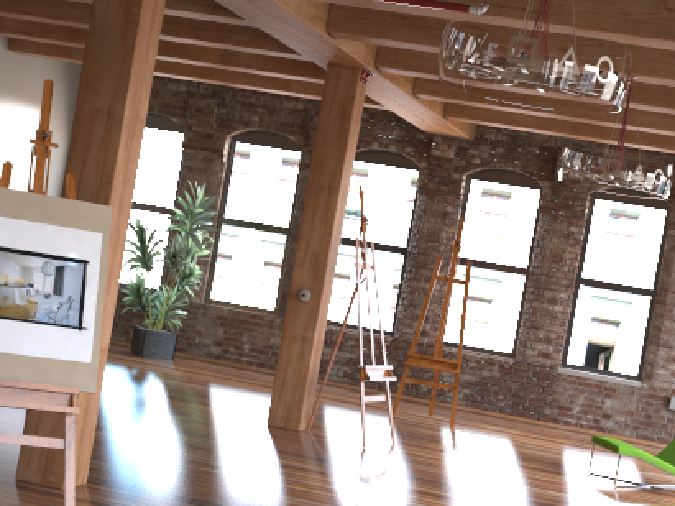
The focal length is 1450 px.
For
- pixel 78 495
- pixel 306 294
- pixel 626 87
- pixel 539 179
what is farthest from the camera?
pixel 539 179

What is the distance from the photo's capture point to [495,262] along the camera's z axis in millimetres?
16946

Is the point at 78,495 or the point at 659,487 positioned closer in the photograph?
the point at 78,495

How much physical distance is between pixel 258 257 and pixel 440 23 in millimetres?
7503

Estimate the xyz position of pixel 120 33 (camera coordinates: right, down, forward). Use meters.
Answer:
(-1.16, -1.18, 8.05)

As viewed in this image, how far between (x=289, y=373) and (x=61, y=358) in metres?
5.20

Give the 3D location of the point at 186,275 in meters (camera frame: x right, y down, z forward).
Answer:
(-1.74, 0.26, 17.05)

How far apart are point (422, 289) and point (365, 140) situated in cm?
189

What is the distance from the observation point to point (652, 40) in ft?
28.8

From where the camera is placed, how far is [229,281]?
17777 millimetres

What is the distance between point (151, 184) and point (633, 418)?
6.50m

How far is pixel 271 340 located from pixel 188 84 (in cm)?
325

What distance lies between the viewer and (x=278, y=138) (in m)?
17.7

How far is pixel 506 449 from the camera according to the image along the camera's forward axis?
13448mm

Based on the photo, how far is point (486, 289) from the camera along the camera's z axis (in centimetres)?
1694

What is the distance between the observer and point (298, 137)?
17.4 meters

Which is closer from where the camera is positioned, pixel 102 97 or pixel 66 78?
pixel 102 97

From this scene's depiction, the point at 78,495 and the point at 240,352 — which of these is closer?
the point at 78,495

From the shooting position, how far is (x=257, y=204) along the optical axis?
17.7 m

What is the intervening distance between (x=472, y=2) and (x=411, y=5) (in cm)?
39

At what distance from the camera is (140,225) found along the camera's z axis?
1700cm

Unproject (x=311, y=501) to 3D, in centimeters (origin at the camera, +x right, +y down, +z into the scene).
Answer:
(-16, 153, 889)

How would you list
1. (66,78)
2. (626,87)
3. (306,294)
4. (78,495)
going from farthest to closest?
(66,78)
(306,294)
(78,495)
(626,87)
